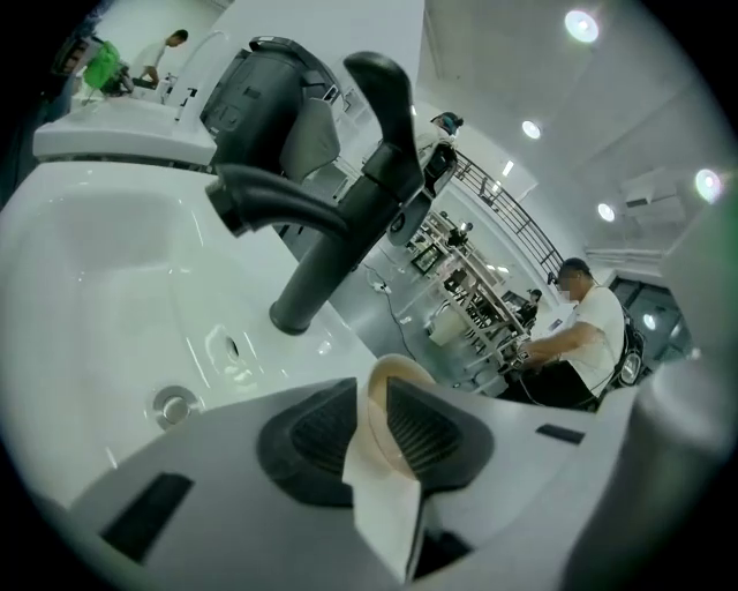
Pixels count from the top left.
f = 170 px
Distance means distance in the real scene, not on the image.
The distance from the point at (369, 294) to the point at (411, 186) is 1309 millimetres.
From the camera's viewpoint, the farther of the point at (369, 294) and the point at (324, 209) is the point at (369, 294).
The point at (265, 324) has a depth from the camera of 148 millimetres.
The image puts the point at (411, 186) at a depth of 102 millimetres.
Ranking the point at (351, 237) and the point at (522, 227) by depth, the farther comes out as the point at (522, 227).
